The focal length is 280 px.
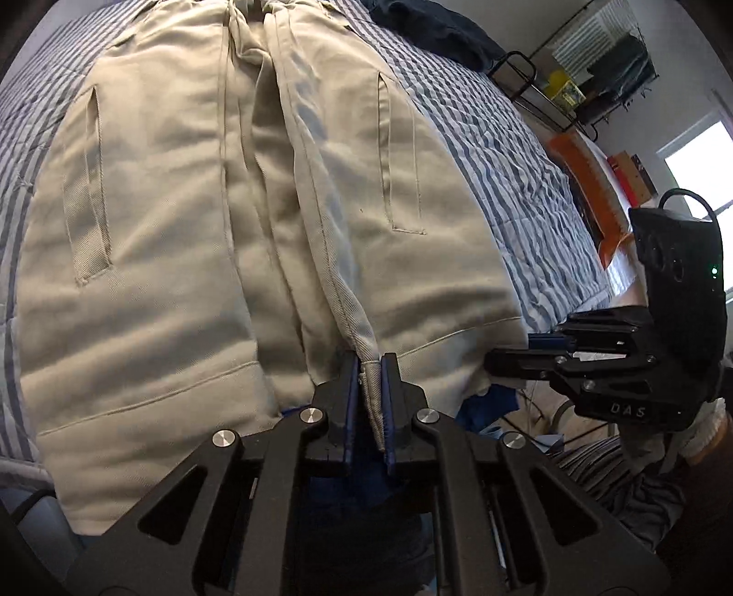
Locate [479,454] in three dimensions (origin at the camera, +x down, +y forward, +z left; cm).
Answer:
(4.5, 6.4, -3.1)

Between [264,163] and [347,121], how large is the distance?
80 mm

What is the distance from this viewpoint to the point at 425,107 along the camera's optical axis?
275 mm

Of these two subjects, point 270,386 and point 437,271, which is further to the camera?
point 437,271

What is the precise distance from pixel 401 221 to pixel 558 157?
76.37 inches

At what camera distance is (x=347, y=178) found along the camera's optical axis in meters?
0.162

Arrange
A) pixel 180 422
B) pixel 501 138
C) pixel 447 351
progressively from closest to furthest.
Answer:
pixel 180 422, pixel 447 351, pixel 501 138

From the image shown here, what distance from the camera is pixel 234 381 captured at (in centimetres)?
9.3

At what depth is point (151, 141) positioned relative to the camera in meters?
0.115

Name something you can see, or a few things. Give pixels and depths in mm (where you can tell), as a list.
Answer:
- blue-striped quilt [481, 137]: 307 mm
- beige jacket [183, 229]: 109 mm
- dark blue garment [435, 32]
- window [706, 155]
- black metal rack [532, 66]

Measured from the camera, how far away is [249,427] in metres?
0.086

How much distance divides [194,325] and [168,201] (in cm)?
6.8

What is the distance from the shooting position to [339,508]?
101 mm

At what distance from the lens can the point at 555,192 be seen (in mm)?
358

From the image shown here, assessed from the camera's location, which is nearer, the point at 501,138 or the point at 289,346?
the point at 289,346

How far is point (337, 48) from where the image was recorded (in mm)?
207

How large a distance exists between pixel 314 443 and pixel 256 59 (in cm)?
26.2

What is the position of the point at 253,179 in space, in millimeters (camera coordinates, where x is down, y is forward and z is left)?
(-60, 138, 63)
